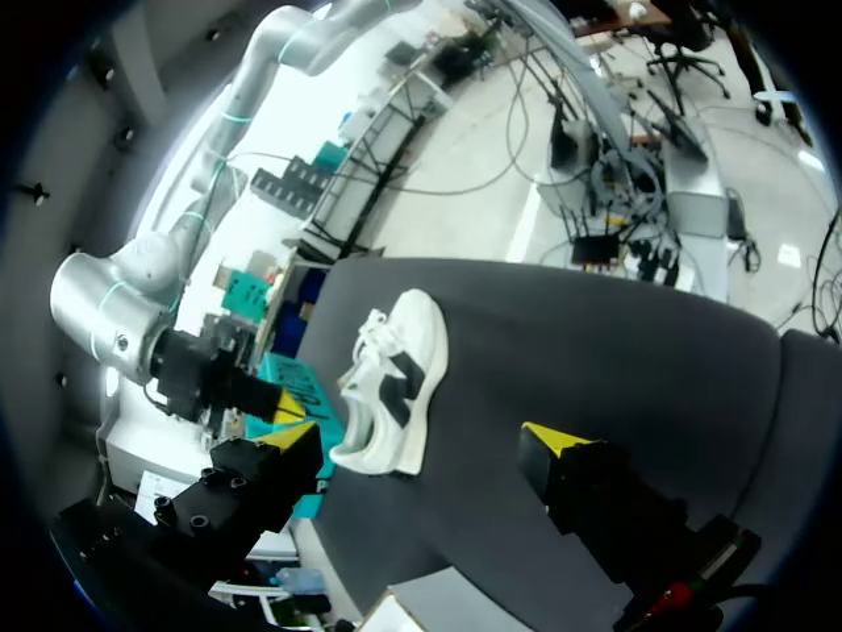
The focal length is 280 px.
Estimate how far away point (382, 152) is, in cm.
317.5
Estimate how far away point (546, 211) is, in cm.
128.4
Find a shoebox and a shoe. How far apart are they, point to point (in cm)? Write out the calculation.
Shoebox: pixel (279, 368), depth: about 70.3 cm
Shoe: pixel (396, 374), depth: about 35.8 cm
Gap in the image plane: about 37.2 cm
Depth gap = 70.3 - 35.8 = 34.5 cm
Straight-line distance = sqrt(gap in the image plane^2 + depth gap^2) = sqrt(37.2^2 + 34.5^2) = 50.7 cm
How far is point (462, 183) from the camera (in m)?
2.033
